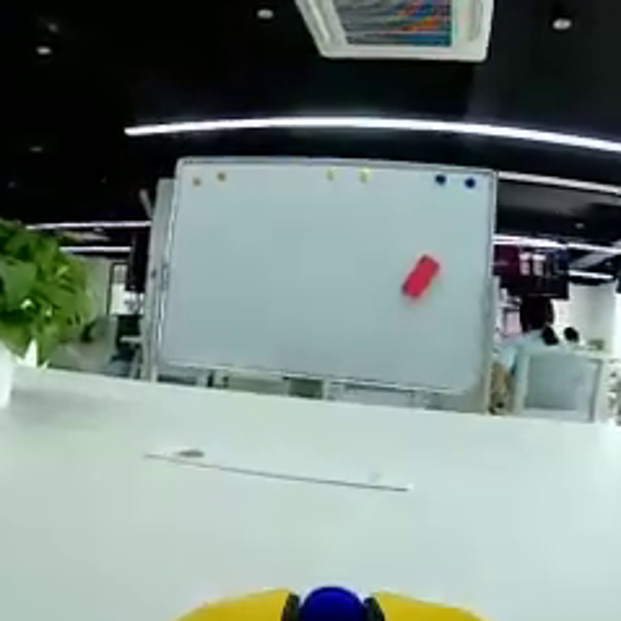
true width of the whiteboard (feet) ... 1.9
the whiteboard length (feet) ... 2.9
